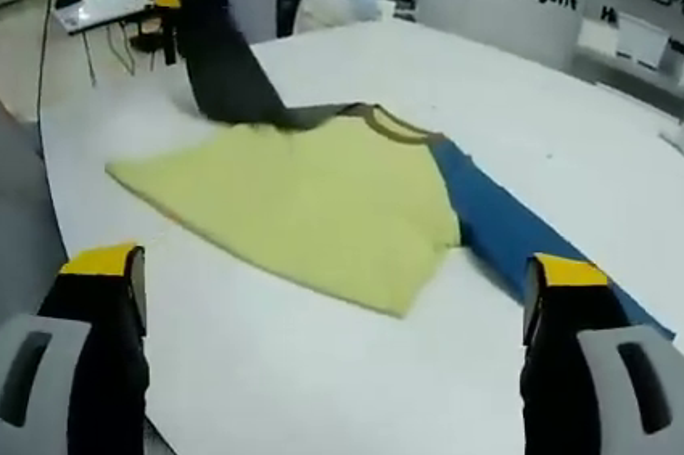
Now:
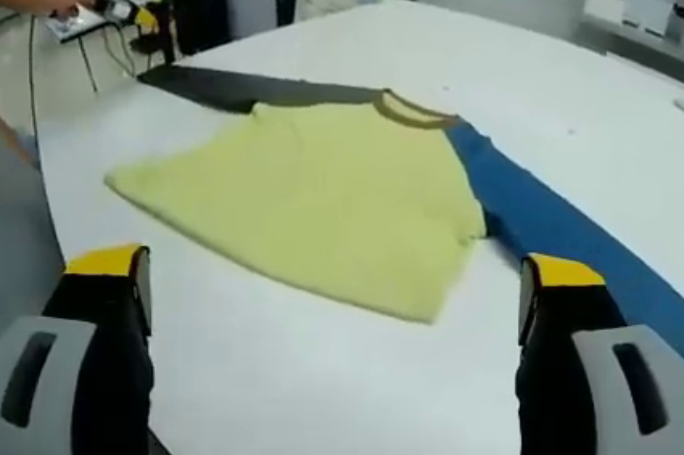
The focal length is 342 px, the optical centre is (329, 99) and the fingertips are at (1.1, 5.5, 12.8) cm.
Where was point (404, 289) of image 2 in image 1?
[382, 287]
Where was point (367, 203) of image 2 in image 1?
[352, 207]
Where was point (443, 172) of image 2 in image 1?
[424, 185]
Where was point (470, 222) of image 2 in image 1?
[446, 231]
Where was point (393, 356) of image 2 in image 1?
[370, 346]
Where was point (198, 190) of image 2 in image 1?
[195, 184]
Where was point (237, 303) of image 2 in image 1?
[228, 290]
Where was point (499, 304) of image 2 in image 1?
[471, 306]
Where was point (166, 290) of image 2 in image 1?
[162, 277]
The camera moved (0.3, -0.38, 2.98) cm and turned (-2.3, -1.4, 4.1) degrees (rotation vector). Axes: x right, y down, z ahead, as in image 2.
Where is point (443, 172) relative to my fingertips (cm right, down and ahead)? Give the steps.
Match in image 1: (424, 185)
Lens distortion: small
Without the rotation = (424, 185) rotated by (2.3, 1.4, -4.1) degrees = (438, 164)
Parallax in y = 164 − 172 = -8 px, too small to triangulate
Depth by eye ≈ 36.8 cm
Right of the camera ≈ 13.0 cm
Down from the camera ≈ 8.3 cm
From the fingertips = (right, down, depth) − fingertips = (13.0, 8.3, 36.8) − (1.1, 5.5, 12.8) = (11.9, 2.8, 24.0) cm
Between the fingers? no
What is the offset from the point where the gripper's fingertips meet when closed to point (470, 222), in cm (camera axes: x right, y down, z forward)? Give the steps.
Match in image 1: (446, 231)
Lens distortion: too large to triangulate
Depth by eye ≈ 29.4 cm
Right of the camera ≈ 13.6 cm
Down from the camera ≈ 11.8 cm
From the fingertips = (right, down, depth) − fingertips = (13.6, 11.8, 29.4) − (1.1, 5.5, 12.8) = (12.5, 6.3, 16.6) cm
Between the fingers? no
